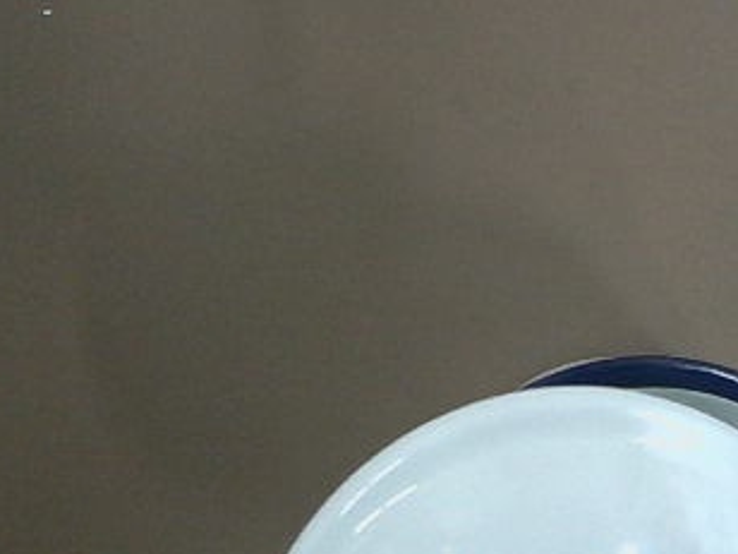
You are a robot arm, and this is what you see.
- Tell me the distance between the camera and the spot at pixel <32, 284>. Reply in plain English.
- About 352 millimetres.
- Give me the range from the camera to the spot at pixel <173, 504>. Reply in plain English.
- Roughly 346 millimetres from the viewpoint.
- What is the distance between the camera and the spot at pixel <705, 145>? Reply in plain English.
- It's about 323 millimetres away.
